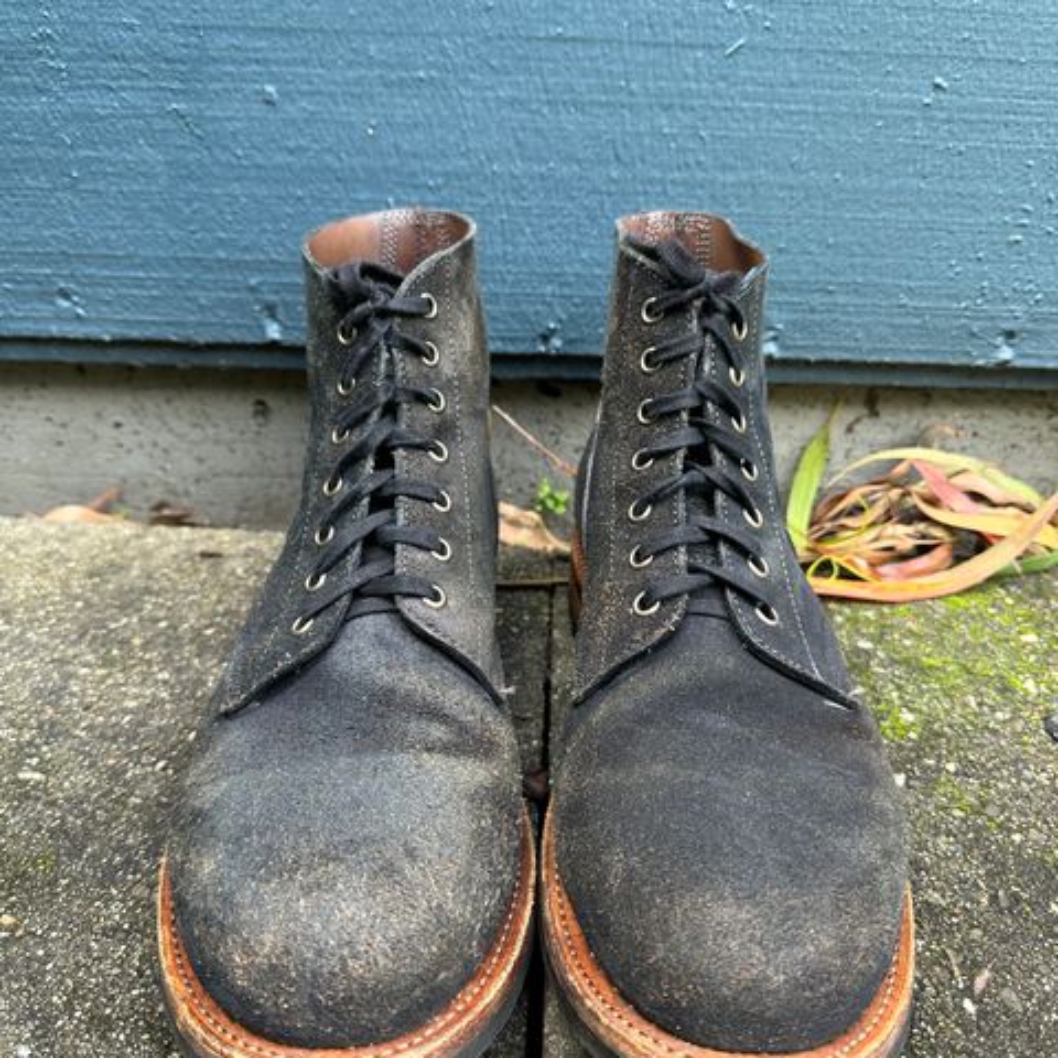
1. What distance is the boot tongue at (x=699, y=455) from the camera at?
around 528 mm
